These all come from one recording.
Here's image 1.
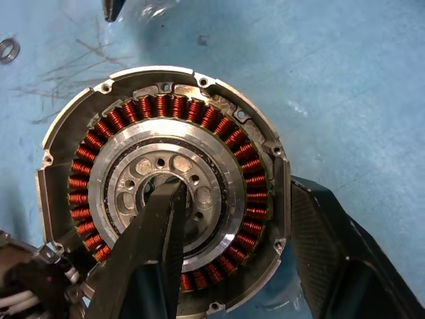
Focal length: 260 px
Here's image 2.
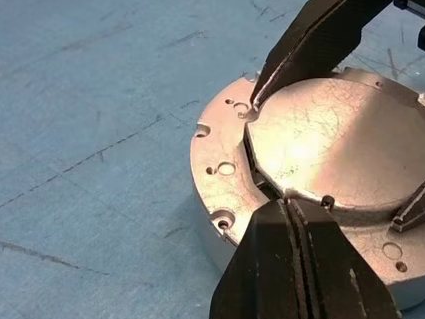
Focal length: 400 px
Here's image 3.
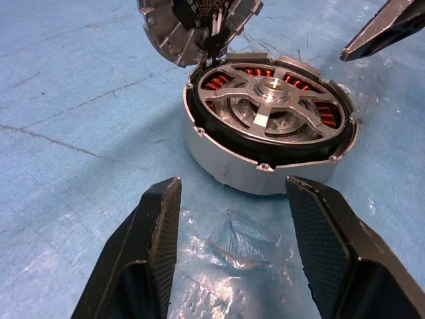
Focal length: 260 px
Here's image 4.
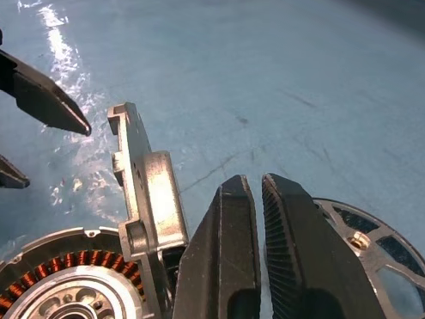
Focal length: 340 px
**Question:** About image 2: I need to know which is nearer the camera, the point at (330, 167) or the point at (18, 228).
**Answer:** The point at (330, 167)

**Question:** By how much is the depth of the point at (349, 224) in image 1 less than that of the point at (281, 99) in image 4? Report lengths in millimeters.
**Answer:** 243 mm

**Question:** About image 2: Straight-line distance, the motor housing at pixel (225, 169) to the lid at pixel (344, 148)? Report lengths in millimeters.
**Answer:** 37 mm

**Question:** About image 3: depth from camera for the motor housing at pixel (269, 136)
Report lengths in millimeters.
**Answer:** 126 mm

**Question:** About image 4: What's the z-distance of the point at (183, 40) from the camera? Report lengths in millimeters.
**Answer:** 403 mm

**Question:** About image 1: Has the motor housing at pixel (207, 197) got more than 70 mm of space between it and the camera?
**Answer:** Yep

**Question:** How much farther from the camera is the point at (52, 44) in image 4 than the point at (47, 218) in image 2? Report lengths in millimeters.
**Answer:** 236 mm

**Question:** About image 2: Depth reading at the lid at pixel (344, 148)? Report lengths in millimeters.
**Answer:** 118 mm

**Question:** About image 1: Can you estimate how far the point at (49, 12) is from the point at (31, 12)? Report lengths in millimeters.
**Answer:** 20 mm

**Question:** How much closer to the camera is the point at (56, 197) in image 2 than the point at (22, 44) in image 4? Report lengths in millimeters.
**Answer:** 230 mm

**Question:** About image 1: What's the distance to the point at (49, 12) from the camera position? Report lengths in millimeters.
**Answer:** 203 mm

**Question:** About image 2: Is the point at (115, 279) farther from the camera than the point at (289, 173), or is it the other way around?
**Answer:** The point at (115, 279)

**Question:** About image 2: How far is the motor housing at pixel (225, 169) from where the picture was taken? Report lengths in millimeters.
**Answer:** 122 mm

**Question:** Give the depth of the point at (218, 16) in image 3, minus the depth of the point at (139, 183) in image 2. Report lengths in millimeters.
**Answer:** -25 mm

